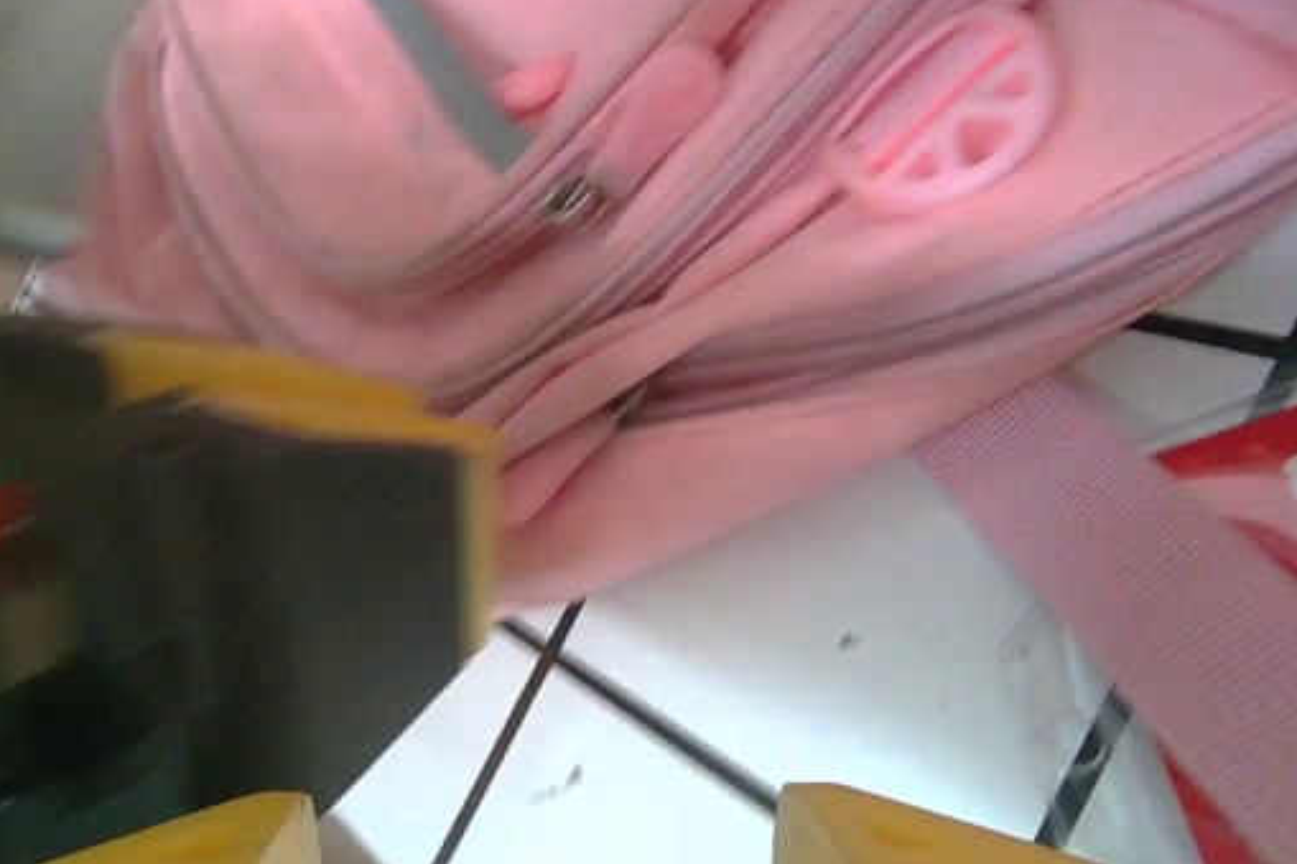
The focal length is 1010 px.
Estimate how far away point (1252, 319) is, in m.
0.152
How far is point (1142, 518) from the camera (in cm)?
15.0
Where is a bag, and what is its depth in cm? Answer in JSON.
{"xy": [730, 154], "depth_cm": 17.4}
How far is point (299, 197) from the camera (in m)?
0.243
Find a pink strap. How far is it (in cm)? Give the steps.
Position in the image: (1137, 587)
Edge pixels: (1126, 695), (1274, 567)
Size in pixels = sqrt((1274 - 1126)^2 + (695 - 567)^2) = 196 px
Physical size: about 2.6 cm
Depth = focal length * physical size / size in pixels = 1010 * 2.6 / 196 = 13.4 cm
